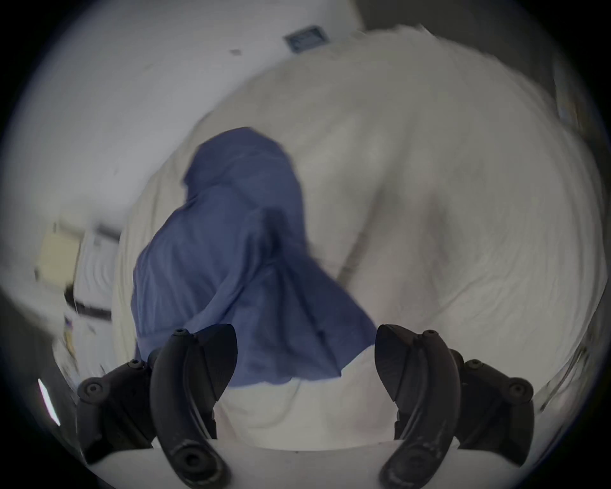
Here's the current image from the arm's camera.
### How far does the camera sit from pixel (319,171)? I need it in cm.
about 19.3cm

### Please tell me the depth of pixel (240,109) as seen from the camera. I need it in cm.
about 36.5cm

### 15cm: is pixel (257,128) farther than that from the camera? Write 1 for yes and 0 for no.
1

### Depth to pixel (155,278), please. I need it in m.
about 0.304m

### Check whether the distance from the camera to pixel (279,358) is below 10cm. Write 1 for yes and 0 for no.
0

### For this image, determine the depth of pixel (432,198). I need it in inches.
about 5.2in

